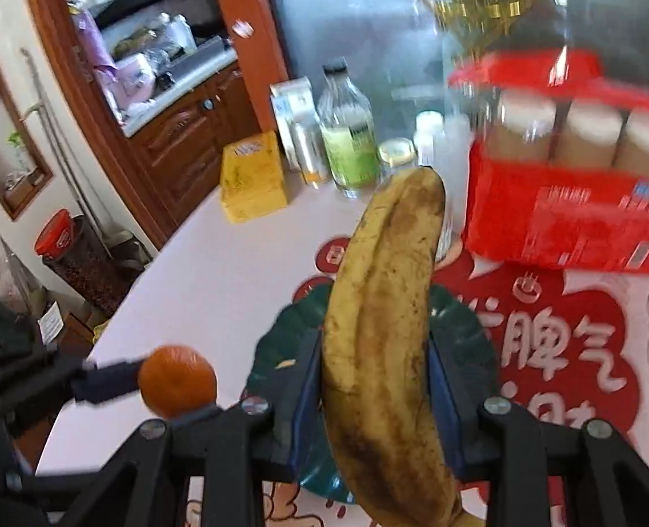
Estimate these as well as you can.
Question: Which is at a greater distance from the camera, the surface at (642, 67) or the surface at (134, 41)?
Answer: surface at (134, 41)

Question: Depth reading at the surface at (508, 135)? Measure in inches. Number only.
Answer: 10.0

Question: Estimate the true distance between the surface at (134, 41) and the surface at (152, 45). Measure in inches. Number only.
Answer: 5.6

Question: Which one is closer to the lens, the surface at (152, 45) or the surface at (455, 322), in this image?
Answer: surface at (455, 322)

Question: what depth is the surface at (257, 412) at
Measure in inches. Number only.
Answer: 3.1

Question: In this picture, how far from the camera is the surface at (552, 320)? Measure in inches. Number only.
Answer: 12.3

